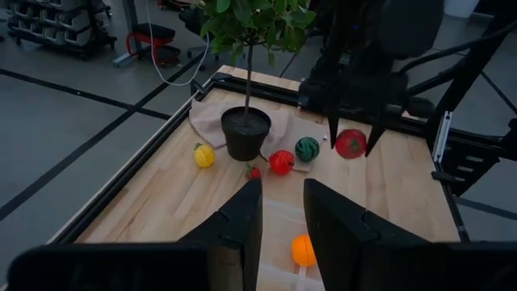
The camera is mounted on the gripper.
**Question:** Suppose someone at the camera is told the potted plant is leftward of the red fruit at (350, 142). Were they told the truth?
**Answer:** Yes.

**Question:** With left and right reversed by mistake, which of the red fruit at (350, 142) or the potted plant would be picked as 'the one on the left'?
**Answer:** The red fruit.

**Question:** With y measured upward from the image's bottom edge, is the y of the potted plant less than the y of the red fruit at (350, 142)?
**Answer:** No.

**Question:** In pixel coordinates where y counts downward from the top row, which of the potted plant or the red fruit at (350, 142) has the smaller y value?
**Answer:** The potted plant.

